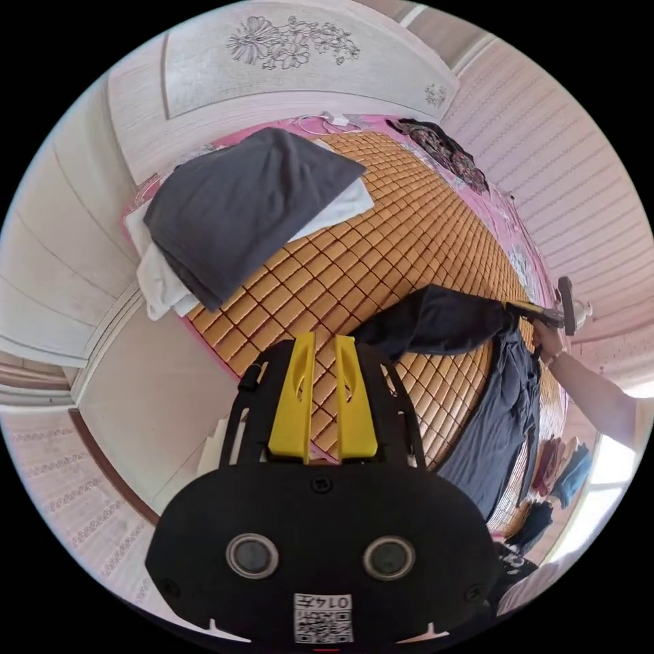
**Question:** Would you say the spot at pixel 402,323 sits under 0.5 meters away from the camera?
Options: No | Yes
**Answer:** Yes

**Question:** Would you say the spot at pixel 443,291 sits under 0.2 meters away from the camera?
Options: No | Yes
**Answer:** No

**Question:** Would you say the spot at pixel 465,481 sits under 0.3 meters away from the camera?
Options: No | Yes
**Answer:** No

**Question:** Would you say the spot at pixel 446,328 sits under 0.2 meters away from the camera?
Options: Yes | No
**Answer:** No

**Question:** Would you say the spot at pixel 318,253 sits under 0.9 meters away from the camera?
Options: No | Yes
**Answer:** Yes

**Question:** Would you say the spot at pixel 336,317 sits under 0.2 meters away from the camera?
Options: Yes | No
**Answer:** No

